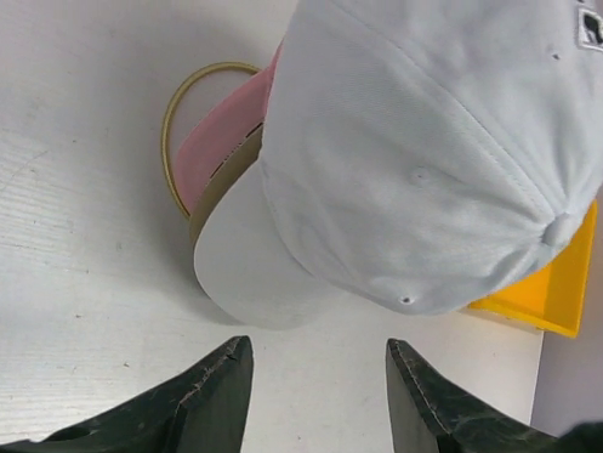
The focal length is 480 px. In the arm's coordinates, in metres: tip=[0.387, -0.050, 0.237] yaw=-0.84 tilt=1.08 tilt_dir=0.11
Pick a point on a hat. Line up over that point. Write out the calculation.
Hat: at (413, 158)
Where the gripper would land: (71, 303)
Offset right in the picture ≈ 0.059 m
Offset up in the picture ≈ 0.068 m
Picture right, in the arm's axes = (cos(yaw), sin(yaw)) = (cos(-0.84), sin(-0.84)) = (0.667, -0.745)
Picture up, in the arm's axes = (-sin(yaw), cos(yaw)) = (0.745, 0.667)
Move = offset right × picture right + offset up × picture up = 0.059 × (0.667, -0.745) + 0.068 × (0.745, 0.667) = (0.090, 0.001) m
Target = tip + move = (0.387, -0.050) + (0.090, 0.001) = (0.477, -0.049) m
Distance to move = √(0.090² + 0.001²) = 0.090 m
Lined up before the move (within 0.02 m)? 0.090 ≥ 0.02, so no
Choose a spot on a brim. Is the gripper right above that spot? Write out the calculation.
Brim: at (249, 273)
Where the gripper would land: (71, 303)
Offset right in the picture ≈ 0.081 m
Offset up in the picture ≈ 0.019 m
Picture right, in the arm's axes = (cos(yaw), sin(yaw)) = (cos(-0.84), sin(-0.84)) = (0.667, -0.745)
Picture up, in the arm's axes = (-sin(yaw), cos(yaw)) = (0.745, 0.667)
Move = offset right × picture right + offset up × picture up = 0.081 × (0.667, -0.745) + 0.019 × (0.745, 0.667) = (0.068, -0.048) m
Target = tip + move = (0.387, -0.050) + (0.068, -0.048) = (0.455, -0.098) m
Distance to move = √(0.068² + (-0.048)²) = 0.083 m
Lined up (within 0.02 m)? 0.083 ≥ 0.02, so no
